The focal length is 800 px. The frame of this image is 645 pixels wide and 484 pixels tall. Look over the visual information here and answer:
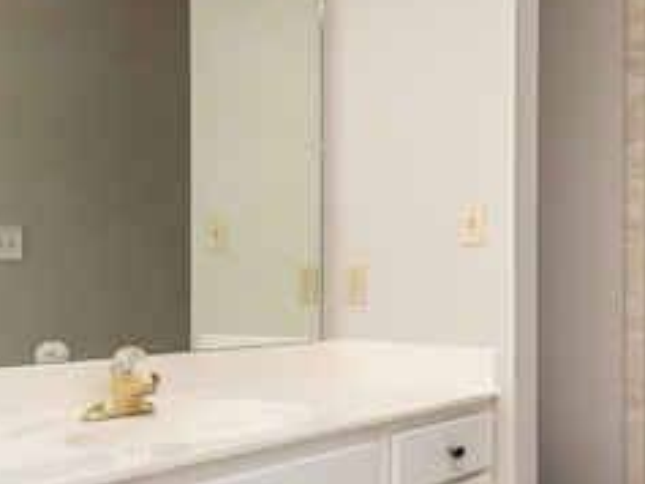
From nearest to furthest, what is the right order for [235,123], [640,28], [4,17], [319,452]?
[319,452] → [4,17] → [235,123] → [640,28]

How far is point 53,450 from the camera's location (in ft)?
4.15

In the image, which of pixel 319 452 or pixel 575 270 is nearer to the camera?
pixel 319 452

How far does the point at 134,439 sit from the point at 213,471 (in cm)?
30

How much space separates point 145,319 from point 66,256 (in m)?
0.21

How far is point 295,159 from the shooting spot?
7.10 feet

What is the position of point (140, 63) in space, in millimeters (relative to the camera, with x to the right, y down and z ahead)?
(-375, -374, 1878)

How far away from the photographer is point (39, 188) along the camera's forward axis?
170 cm

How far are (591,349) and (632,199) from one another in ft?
1.70

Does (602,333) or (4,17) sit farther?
(602,333)

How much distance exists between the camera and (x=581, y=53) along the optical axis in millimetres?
2694

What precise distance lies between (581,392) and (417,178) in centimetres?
107

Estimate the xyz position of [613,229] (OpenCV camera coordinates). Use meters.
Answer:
(0.98, -0.04, 2.57)

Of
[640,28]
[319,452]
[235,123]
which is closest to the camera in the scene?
[319,452]

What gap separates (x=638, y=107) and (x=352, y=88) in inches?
39.7

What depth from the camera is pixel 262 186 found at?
209 centimetres

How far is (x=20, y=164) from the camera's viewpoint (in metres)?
1.67

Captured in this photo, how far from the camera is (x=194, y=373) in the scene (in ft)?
6.12

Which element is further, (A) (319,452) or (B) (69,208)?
(B) (69,208)

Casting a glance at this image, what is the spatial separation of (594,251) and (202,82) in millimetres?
1390

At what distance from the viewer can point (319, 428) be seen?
1.37 m

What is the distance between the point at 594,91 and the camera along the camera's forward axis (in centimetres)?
265

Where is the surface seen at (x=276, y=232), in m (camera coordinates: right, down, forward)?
(-0.10, -0.02, 2.10)
